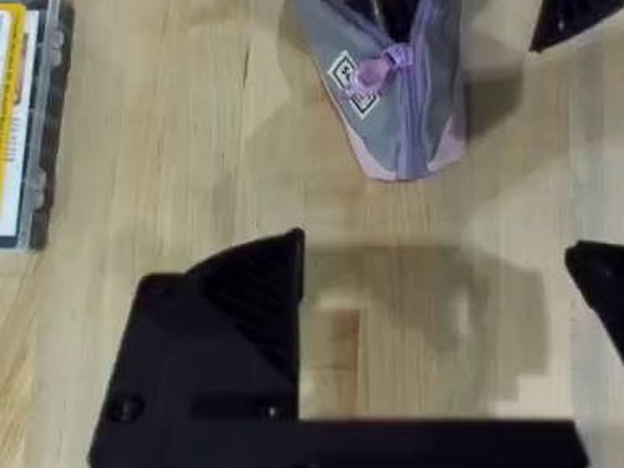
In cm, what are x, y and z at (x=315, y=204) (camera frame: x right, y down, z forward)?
(0.2, -2.1, 41.0)

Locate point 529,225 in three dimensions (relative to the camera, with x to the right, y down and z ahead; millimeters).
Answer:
(146, -6, 395)

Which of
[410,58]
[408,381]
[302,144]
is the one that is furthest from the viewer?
[302,144]

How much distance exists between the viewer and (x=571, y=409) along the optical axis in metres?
0.378

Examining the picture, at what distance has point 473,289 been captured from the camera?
0.393 metres

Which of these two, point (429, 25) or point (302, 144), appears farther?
point (302, 144)

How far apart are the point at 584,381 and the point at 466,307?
0.085 metres

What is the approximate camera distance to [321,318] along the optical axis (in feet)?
1.311

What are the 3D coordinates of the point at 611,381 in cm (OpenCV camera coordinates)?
(19.0, 9.3, 37.8)

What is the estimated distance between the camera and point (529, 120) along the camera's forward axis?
0.403 metres

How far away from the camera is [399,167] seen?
1.219 ft

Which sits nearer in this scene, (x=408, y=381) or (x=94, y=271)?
(x=408, y=381)

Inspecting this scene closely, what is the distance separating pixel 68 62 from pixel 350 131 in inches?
8.76

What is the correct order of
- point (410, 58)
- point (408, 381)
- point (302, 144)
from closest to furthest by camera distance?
point (410, 58) → point (408, 381) → point (302, 144)

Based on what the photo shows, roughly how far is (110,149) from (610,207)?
35.1cm

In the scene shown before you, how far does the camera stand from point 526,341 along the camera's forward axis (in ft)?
1.265

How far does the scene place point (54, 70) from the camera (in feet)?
1.394

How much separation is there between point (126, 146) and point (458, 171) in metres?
0.239

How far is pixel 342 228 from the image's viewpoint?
40.6cm

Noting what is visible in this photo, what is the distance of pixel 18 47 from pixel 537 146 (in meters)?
0.366

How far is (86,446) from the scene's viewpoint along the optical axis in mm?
404

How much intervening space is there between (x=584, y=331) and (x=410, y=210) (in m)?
0.135
